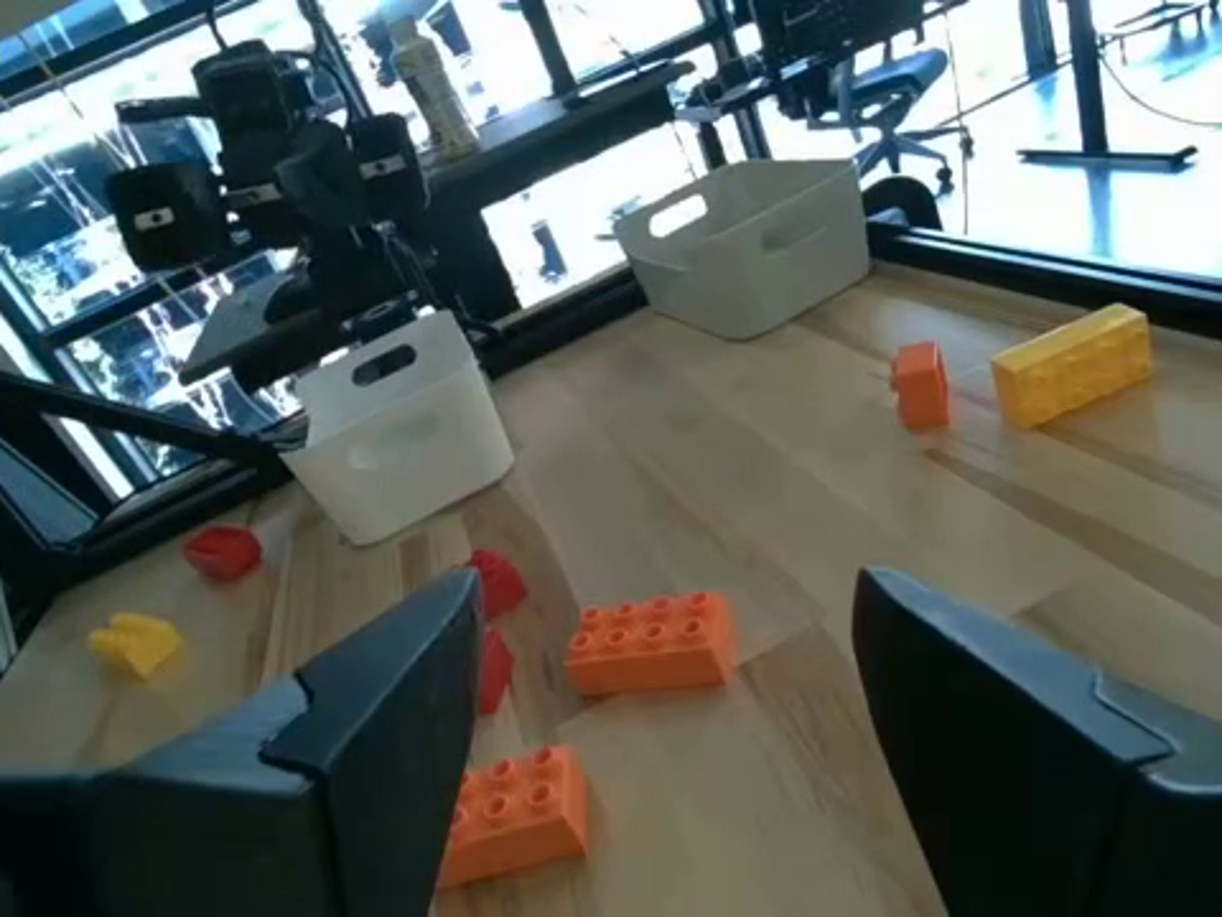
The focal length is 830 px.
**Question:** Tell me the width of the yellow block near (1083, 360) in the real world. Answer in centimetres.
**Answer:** 3.5

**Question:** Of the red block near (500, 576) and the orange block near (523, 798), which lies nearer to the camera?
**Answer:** orange block

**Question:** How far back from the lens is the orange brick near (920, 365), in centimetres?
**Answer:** 40.7

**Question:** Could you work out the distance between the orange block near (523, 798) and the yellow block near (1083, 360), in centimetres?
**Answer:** 30.3

